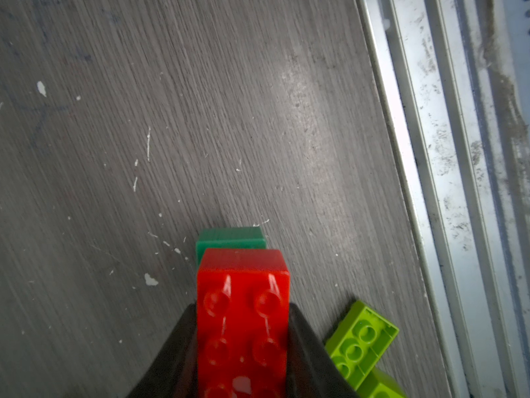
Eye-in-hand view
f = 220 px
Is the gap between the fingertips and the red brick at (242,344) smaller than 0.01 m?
no
